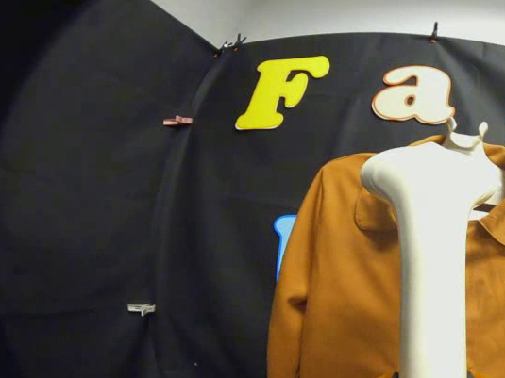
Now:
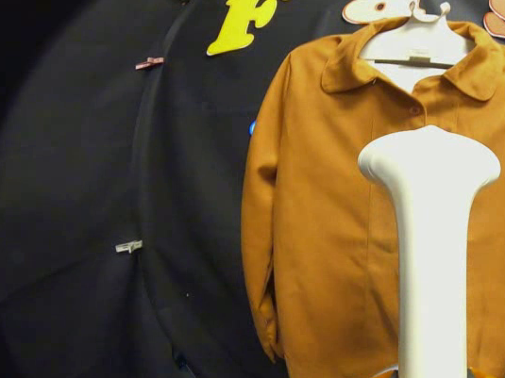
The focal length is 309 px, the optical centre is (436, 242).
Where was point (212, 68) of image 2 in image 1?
[241, 144]
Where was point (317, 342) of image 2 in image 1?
out of view
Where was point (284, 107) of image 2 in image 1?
[316, 237]
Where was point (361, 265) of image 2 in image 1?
out of view
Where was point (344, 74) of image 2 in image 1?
[379, 212]
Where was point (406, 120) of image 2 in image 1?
hidden
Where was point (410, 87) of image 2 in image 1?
hidden
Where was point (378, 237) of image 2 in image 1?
hidden
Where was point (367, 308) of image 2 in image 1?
out of view
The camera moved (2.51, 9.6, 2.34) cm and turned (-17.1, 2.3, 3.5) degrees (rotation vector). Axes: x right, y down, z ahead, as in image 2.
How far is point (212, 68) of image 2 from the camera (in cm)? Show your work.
Match in image 1: (241, 144)
Lens distortion: too large to triangulate
Estimated depth ≈ 60.1 cm
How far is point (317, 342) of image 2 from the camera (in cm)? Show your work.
Match in image 1: out of view, so can't triangulate
Estimated depth ≈ 39.1 cm
